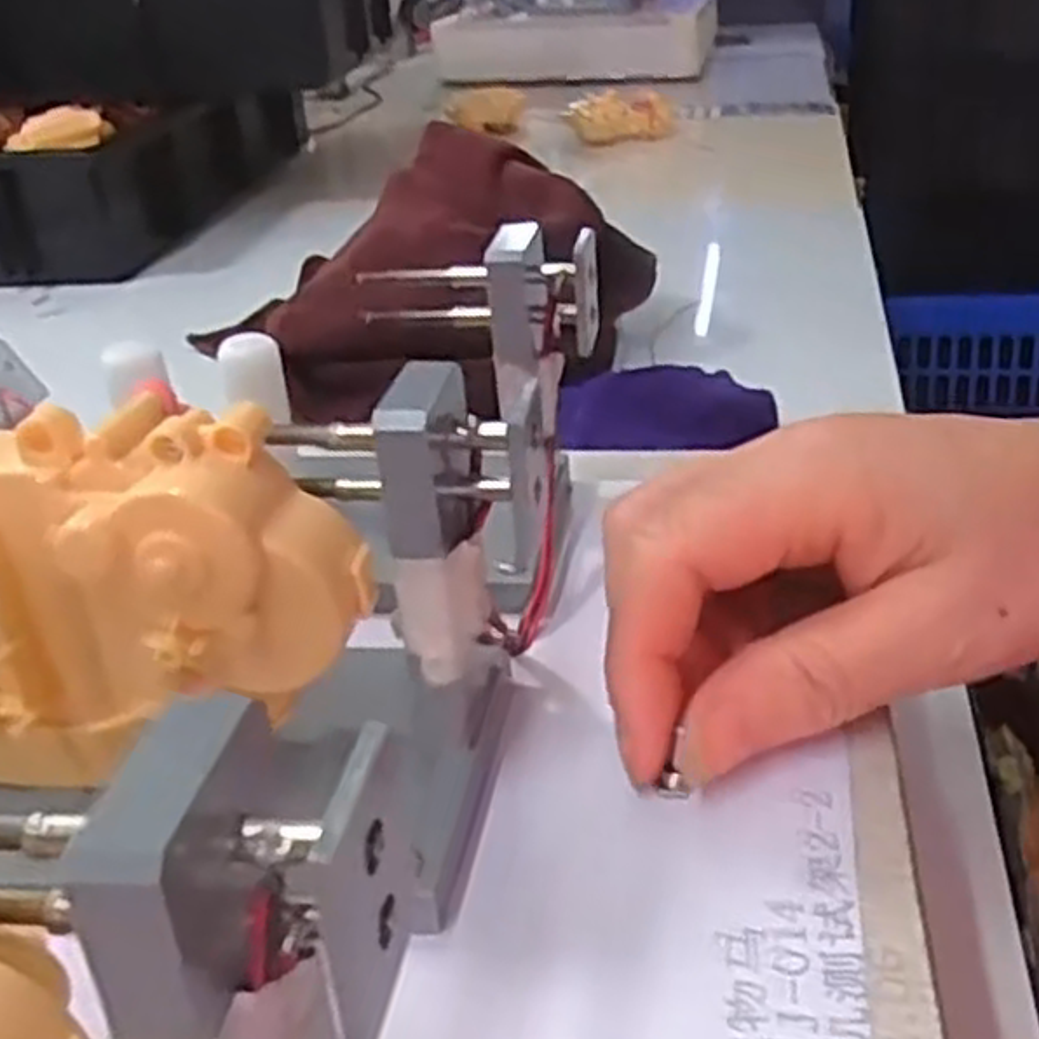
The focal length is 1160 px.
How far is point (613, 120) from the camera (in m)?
1.067
